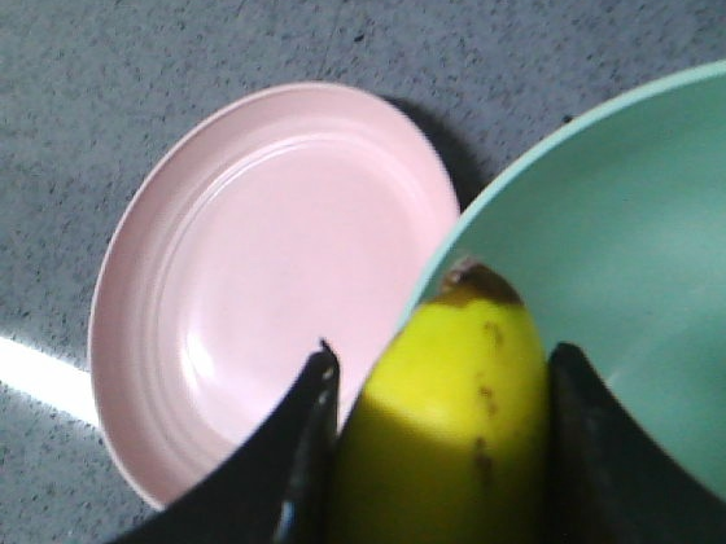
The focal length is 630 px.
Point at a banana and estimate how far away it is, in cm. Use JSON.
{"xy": [442, 450], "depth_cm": 8.2}
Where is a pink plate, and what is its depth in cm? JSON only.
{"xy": [283, 232], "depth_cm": 31.7}
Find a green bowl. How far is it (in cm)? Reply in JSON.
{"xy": [657, 232], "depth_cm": 20.4}
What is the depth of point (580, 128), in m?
0.17
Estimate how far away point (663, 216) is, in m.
0.20
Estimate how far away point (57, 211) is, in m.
0.40
